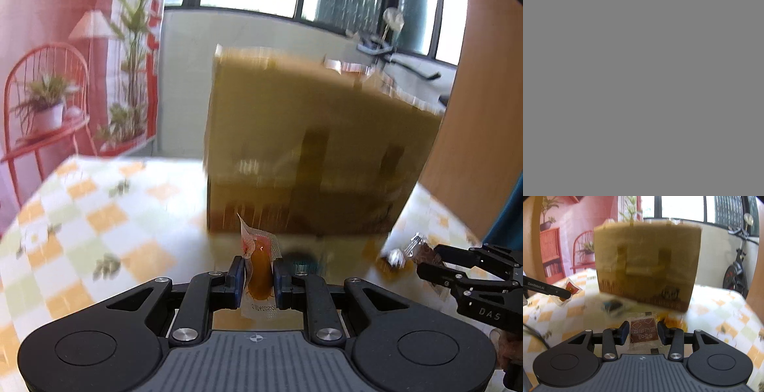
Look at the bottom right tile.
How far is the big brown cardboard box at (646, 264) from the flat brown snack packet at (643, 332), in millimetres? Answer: 168 millimetres
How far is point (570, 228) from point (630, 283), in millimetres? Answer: 975 millimetres
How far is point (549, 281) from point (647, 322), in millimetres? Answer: 1095 millimetres
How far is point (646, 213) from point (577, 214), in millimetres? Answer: 1152 millimetres
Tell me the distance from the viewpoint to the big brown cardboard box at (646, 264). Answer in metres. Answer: 0.249 metres
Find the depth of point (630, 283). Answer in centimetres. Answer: 28.8 centimetres
